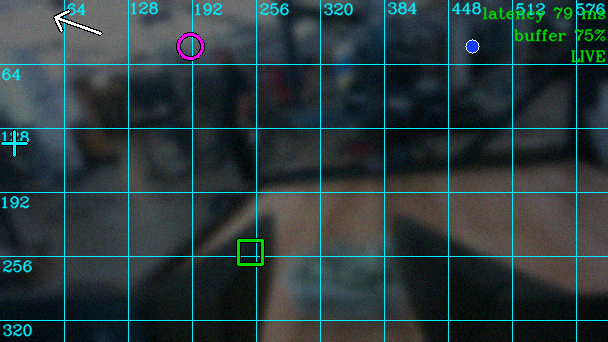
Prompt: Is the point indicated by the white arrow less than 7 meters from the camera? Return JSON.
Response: {"estimate": true}

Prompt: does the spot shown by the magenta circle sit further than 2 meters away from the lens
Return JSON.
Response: {"estimate": true}

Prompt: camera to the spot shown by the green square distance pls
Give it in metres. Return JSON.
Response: {"estimate_m": 0.08}

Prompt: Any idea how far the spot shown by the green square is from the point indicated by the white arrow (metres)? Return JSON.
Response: {"estimate_m": 5.00}

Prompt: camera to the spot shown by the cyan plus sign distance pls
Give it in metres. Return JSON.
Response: {"estimate_m": 3.25}

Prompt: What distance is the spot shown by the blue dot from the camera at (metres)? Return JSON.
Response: {"estimate_m": 3.04}

